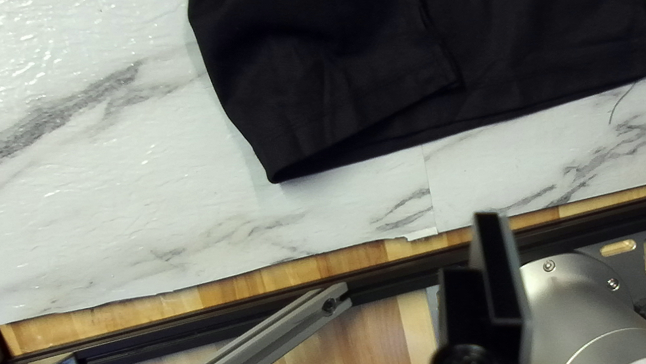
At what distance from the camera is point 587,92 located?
1.572 ft

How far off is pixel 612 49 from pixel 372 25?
17.0 cm

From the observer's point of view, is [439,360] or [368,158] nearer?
[439,360]

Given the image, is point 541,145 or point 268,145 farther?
point 541,145

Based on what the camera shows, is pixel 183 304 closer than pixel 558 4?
No

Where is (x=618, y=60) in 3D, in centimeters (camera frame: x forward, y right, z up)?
(47.4, 20.9, 8.6)

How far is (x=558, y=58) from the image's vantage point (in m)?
0.472

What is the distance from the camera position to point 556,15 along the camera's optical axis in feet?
1.534

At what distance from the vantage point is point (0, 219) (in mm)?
474

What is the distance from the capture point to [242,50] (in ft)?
1.495

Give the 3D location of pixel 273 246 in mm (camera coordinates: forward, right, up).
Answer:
(490, -33, -45)

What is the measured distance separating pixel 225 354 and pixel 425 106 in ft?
0.682

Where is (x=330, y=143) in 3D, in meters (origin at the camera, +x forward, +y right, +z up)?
(0.456, 0.006, 0.025)

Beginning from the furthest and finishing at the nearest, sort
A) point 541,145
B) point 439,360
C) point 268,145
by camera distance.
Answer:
point 541,145, point 268,145, point 439,360

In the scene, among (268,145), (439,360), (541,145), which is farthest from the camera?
(541,145)

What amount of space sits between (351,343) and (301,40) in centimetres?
22.3

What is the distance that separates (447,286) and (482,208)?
37.4cm

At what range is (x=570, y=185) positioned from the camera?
1.624 ft

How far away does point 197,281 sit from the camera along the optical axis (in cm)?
49.2

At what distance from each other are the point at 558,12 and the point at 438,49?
88 millimetres

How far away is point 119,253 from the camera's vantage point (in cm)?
48.4

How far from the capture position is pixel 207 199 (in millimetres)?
480

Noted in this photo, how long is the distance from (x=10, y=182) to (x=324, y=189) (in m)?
0.200
